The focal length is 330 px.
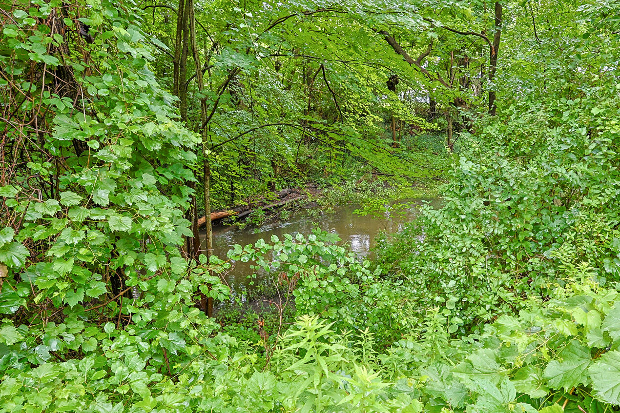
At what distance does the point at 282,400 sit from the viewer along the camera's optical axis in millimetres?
1239

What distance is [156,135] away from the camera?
246cm

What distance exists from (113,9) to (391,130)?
53.0ft

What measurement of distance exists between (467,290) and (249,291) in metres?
4.15

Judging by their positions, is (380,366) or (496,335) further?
(380,366)

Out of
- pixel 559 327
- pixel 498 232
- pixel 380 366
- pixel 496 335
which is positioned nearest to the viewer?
pixel 559 327

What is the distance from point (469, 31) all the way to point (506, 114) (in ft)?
5.24

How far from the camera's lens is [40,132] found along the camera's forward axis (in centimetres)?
246

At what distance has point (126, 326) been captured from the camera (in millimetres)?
2368

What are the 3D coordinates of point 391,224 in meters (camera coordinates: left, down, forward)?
(-2.50, 0.53, 9.43)

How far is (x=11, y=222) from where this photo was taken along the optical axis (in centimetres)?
222

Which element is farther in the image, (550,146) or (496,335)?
(550,146)

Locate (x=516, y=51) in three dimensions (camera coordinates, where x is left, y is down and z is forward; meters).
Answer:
(-3.97, -2.94, 5.79)

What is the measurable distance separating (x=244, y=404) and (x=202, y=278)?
1071 millimetres

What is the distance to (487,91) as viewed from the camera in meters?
5.02

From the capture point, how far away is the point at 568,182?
2.91 m

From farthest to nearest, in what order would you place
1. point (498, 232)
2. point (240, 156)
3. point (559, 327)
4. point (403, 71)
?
point (240, 156) → point (403, 71) → point (498, 232) → point (559, 327)

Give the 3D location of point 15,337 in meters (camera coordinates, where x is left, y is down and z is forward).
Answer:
(1.48, 0.68, 2.02)

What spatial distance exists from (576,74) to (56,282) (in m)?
5.25

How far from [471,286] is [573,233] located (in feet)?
3.39

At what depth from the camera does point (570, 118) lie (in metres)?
3.13

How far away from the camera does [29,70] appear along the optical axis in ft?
8.05

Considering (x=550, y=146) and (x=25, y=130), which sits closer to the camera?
(x=25, y=130)
